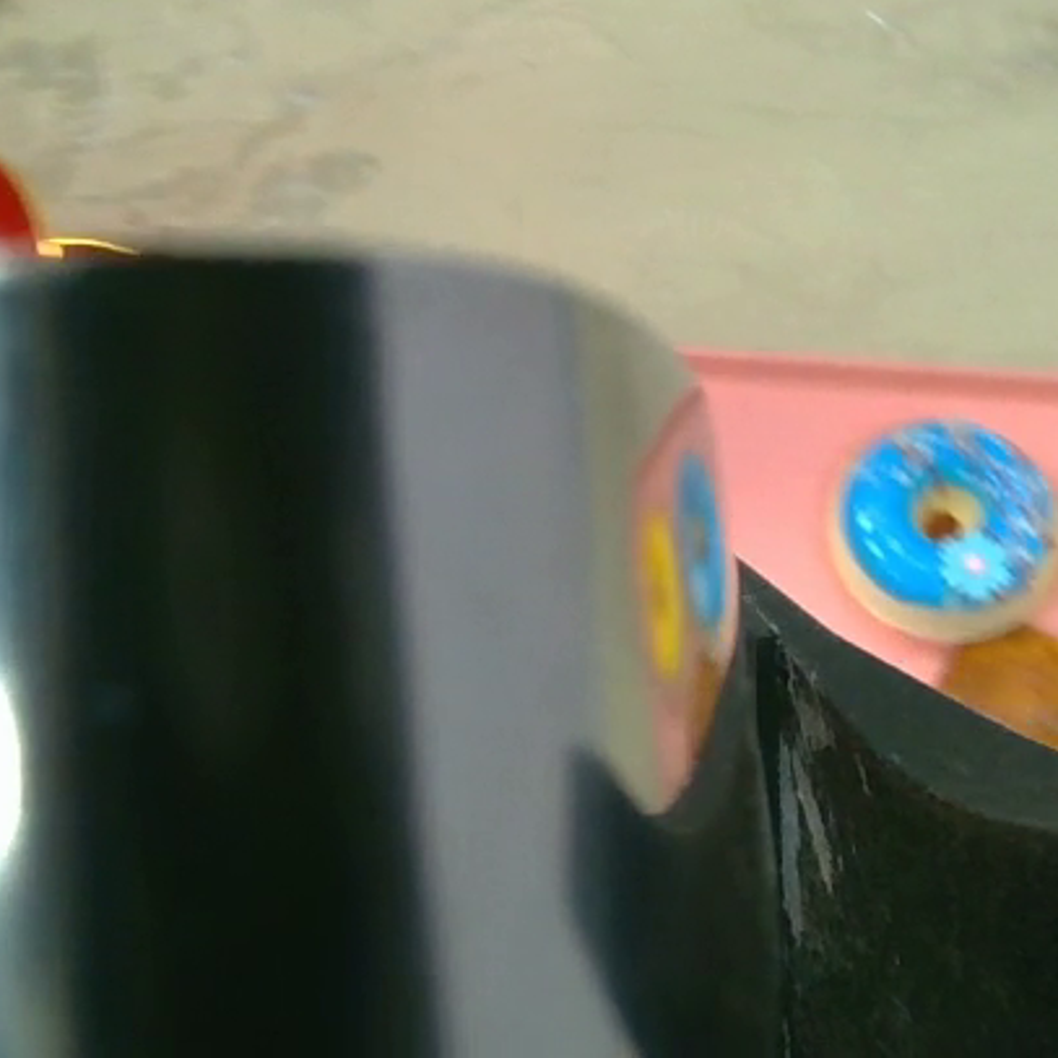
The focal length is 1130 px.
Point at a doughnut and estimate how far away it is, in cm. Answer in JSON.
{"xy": [950, 510], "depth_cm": 34.7}
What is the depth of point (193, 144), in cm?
53.4
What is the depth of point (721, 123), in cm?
46.1
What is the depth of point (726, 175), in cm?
45.1
